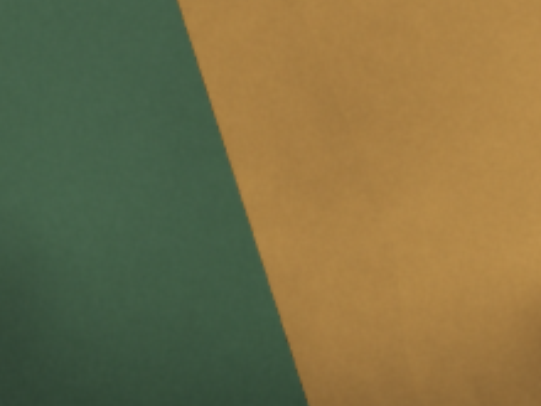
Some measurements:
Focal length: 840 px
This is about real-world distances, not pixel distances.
The spot at pixel (x=13, y=289) lies at a distance from the spot at pixel (x=52, y=114) of about thirty-eight millimetres.
The distance from the camera to the spot at pixel (x=13, y=289) is one hundred sixty-eight millimetres.
The spot at pixel (x=256, y=198) sits one hundred forty-seven millimetres from the camera.
Between the spot at pixel (x=52, y=114) and the spot at pixel (x=502, y=168), the one closer to the camera is the spot at pixel (x=502, y=168).
The distance separating the spot at pixel (x=333, y=72) and the spot at pixel (x=502, y=168) is roughly thirty-one millimetres.
The range from the camera to the spot at pixel (x=333, y=72) is one hundred thirty-seven millimetres.
